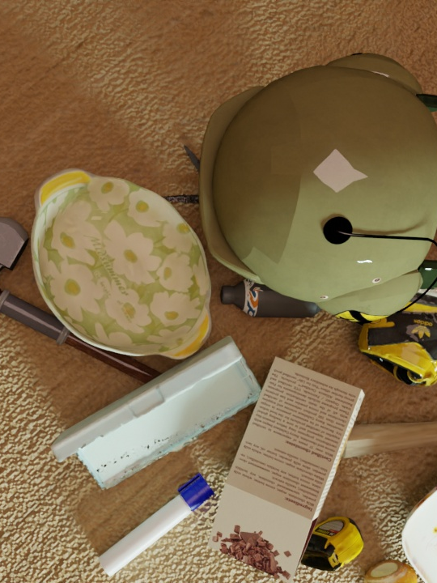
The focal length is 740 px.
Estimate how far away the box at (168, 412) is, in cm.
73.7
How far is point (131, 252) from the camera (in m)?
0.711
